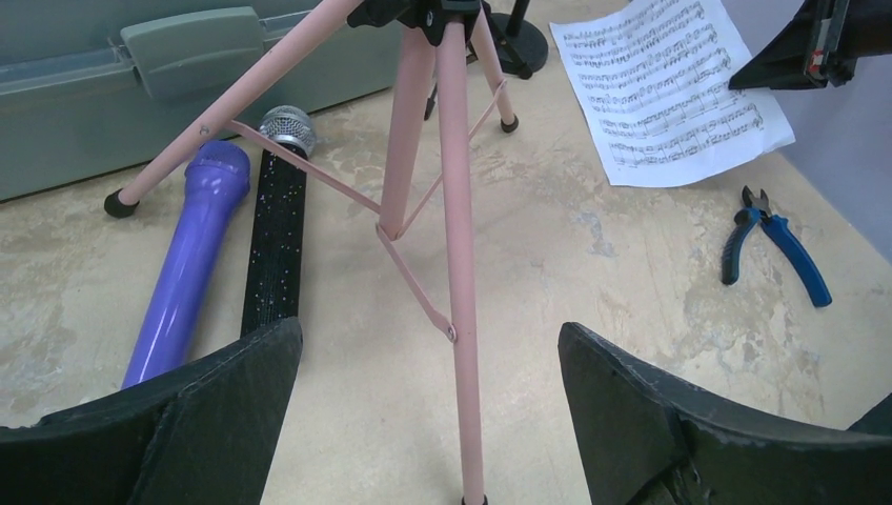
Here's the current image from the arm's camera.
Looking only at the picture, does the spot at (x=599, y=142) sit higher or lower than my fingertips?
higher

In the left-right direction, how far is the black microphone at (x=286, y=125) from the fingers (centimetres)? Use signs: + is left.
13.8

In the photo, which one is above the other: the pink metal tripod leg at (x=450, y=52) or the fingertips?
the pink metal tripod leg at (x=450, y=52)

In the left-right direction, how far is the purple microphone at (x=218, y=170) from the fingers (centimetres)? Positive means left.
18.0

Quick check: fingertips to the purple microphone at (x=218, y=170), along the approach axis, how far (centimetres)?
21.1

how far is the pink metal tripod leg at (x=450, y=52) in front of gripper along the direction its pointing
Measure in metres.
0.116

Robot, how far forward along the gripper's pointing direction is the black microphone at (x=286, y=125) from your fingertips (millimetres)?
268

